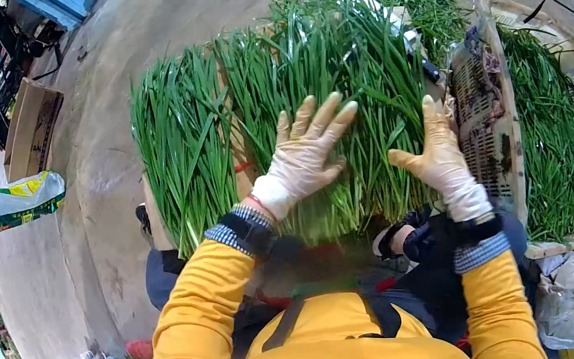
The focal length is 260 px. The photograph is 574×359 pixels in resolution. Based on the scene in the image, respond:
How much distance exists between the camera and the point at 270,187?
13.40 inches

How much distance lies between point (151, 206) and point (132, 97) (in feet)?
0.854

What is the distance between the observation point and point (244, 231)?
0.313 meters

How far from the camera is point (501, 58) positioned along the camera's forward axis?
372 mm

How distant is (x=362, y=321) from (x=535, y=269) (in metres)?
0.964

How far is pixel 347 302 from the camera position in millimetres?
346

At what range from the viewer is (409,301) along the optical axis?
1.097ft

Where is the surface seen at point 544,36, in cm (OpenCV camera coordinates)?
(80.3, -49.4, 40.1)

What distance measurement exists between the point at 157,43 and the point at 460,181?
1.329 m

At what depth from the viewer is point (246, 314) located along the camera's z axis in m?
0.481

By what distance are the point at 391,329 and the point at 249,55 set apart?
503mm

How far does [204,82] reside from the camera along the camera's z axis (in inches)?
18.43

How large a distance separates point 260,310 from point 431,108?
0.509 meters

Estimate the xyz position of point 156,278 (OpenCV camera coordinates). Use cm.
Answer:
(-31.0, 21.9, 50.4)

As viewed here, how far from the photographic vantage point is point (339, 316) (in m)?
0.320

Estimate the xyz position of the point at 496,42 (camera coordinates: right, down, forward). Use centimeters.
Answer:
(46.2, -33.0, 37.5)

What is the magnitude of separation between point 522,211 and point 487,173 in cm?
18.2

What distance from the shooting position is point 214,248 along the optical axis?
301 millimetres
